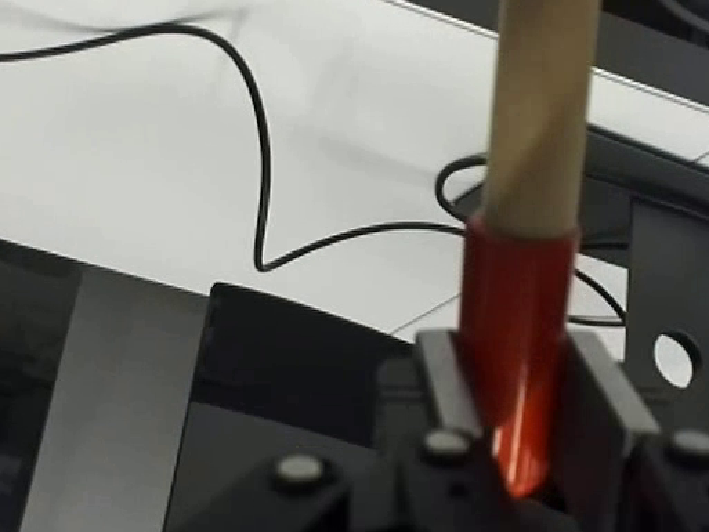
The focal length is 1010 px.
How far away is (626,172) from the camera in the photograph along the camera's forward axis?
71.6 centimetres

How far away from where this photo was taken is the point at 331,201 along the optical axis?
876 mm

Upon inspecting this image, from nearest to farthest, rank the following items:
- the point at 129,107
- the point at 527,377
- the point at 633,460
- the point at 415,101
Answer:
the point at 633,460 → the point at 527,377 → the point at 415,101 → the point at 129,107

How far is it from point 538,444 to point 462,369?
21mm

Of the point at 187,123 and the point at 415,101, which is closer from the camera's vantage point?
the point at 415,101

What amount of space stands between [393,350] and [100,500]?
937 mm

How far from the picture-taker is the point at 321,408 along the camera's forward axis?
0.623 m

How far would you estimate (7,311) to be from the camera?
15.871 ft

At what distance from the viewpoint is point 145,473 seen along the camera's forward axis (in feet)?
4.869

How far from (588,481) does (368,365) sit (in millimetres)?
503

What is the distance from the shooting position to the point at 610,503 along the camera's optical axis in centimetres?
14.2

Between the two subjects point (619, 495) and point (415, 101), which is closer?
point (619, 495)

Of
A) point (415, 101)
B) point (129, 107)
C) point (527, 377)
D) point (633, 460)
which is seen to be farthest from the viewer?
point (129, 107)

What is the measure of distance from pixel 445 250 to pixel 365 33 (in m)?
0.356

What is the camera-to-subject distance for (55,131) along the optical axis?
84.1 centimetres

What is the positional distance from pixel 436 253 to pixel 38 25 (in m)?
0.426

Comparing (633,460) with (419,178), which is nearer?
(633,460)

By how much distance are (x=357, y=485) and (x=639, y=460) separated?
0.038 meters

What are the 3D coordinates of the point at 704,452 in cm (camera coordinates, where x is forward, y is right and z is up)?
(13.0, 4.4, -2.4)

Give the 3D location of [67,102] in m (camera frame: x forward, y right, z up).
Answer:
(0.786, -0.224, 0.127)

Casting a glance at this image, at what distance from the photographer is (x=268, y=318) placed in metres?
0.636

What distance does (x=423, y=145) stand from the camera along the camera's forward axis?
2.468 feet

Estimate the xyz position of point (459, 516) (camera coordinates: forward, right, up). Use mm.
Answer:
(110, 11, -27)
